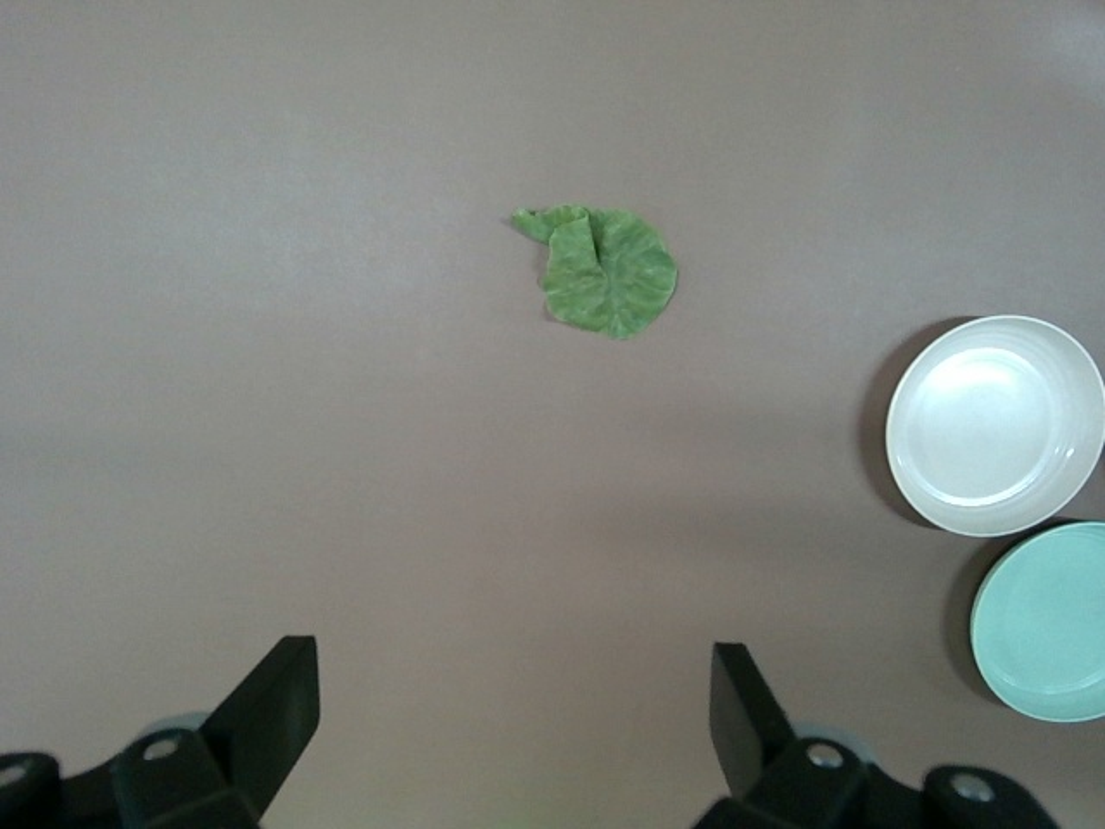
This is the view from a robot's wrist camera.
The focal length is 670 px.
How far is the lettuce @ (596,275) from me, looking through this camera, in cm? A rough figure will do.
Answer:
57 centimeters.
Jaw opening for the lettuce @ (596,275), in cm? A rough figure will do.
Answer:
Around 12 centimeters, I'd say.
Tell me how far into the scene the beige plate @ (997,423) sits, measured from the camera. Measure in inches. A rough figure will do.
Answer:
The camera is 24 inches from the beige plate @ (997,423).
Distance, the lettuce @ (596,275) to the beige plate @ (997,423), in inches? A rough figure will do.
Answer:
About 15 inches apart.
